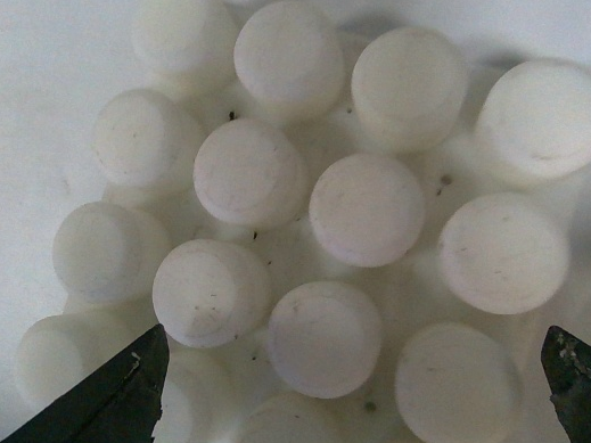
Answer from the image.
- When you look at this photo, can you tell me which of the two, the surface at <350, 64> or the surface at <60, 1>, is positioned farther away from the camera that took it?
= surface at <60, 1>
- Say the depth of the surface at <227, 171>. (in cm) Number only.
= 11.3
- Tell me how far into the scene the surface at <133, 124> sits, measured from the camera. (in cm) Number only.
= 12.3
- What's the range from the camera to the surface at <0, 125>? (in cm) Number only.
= 17.1
